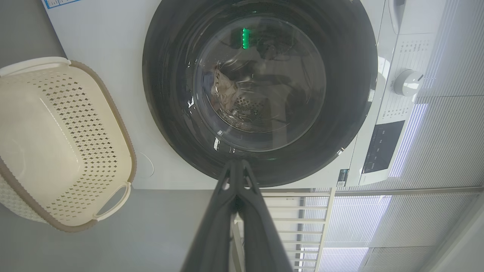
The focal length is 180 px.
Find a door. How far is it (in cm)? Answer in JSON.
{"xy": [170, 113], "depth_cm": 42.3}
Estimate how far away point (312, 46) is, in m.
0.378
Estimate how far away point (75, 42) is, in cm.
39.3
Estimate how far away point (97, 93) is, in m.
0.392
